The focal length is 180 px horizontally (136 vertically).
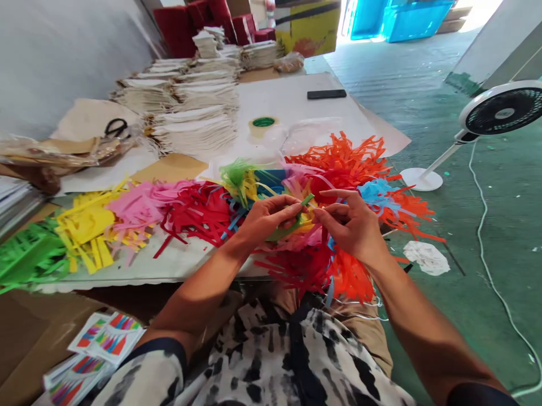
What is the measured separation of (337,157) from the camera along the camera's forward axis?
0.494 m

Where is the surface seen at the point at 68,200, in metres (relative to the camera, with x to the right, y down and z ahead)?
(-0.630, -0.012, 0.572)

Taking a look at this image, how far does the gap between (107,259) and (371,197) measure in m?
0.623

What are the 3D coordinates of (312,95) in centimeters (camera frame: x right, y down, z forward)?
(18.0, -61.9, 77.4)

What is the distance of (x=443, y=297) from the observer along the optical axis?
38.31 inches

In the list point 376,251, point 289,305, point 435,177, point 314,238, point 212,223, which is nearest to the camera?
point 376,251

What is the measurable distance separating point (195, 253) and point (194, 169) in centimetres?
33.0

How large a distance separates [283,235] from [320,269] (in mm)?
102

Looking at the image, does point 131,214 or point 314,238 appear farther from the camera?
point 131,214

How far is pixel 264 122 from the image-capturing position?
64.3 centimetres

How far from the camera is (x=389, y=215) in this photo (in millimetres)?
367

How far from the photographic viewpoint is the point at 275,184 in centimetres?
43.1

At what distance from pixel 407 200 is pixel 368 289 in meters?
0.271

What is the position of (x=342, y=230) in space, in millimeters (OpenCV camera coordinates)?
(102, 53, 250)

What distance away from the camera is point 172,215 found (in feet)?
1.423

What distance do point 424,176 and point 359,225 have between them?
1.636 m

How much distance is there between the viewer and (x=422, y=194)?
1403 millimetres

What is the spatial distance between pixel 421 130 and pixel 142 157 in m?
2.423

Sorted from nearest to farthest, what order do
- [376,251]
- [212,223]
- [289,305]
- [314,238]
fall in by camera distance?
[376,251] < [314,238] < [212,223] < [289,305]

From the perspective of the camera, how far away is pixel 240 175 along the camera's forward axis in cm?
40.0

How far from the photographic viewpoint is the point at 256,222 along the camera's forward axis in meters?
0.267

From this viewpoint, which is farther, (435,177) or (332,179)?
(435,177)

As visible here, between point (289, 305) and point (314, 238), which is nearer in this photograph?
point (314, 238)
